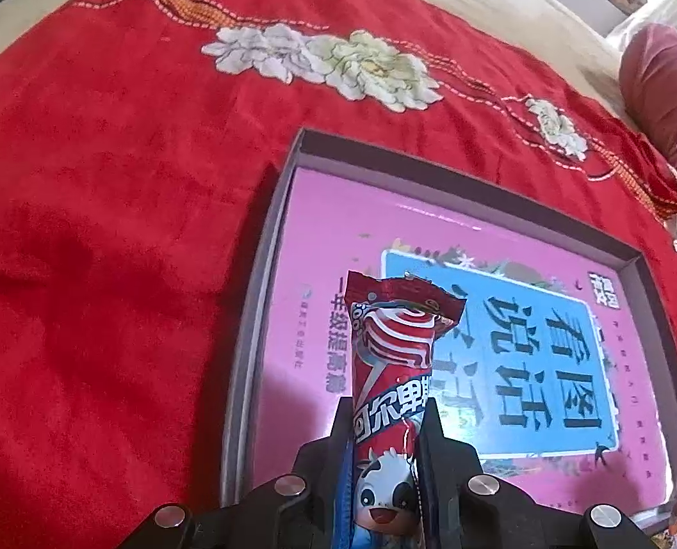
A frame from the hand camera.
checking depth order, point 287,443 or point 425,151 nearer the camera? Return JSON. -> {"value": "point 287,443"}
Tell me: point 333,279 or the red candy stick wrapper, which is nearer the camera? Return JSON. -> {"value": "red candy stick wrapper"}
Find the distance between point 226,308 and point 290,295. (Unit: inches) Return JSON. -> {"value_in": 1.3}
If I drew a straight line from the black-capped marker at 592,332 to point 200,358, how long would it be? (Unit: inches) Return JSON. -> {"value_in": null}
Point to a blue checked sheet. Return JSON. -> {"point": null}
